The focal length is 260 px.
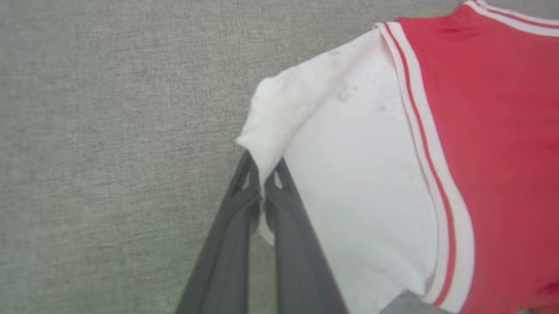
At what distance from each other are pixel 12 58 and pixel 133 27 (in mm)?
70

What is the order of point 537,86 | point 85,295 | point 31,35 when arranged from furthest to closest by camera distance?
point 537,86
point 31,35
point 85,295

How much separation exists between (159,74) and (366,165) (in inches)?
4.93

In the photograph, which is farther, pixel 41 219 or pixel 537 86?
pixel 537 86

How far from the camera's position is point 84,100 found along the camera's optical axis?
13.3cm

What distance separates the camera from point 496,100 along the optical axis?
6.23 inches

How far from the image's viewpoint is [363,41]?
0.519 feet

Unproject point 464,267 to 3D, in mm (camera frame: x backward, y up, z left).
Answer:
(-135, -56, -94)

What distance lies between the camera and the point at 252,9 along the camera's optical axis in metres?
0.158

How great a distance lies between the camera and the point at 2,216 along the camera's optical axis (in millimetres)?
117

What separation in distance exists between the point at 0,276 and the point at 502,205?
25.6 centimetres

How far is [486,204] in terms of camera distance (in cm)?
14.3

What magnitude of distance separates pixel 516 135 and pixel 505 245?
2.61 inches

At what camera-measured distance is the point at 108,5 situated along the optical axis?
0.487 feet

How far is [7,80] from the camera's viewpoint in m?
0.131

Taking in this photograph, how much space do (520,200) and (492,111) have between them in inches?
2.11

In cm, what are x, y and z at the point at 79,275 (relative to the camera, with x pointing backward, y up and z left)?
(-11.7, -5.5, 9.3)

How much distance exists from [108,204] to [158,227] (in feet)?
0.089

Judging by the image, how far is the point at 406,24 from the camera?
16.6 cm

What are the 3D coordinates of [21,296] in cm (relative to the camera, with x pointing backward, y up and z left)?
(-11.3, -6.4, 11.8)

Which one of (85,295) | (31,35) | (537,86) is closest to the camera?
(85,295)

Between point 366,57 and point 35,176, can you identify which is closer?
point 35,176

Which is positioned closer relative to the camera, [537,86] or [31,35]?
[31,35]
